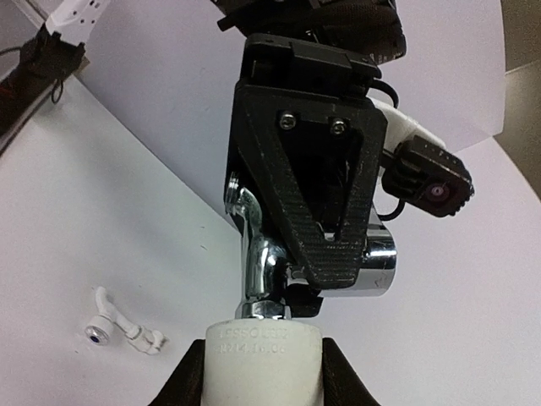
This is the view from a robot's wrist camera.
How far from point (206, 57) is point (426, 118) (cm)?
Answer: That's roughly 58.6cm.
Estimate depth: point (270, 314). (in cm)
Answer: Depth: 8.7cm.
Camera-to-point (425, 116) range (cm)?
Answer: About 68.3cm from the camera.
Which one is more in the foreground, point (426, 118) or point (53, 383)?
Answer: It looks like point (53, 383) is nearer.
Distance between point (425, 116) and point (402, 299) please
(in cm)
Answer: ~48.5cm
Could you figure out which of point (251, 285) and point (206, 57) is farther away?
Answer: The farther one is point (206, 57).
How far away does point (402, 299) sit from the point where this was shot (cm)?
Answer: Looks like 65.1cm.
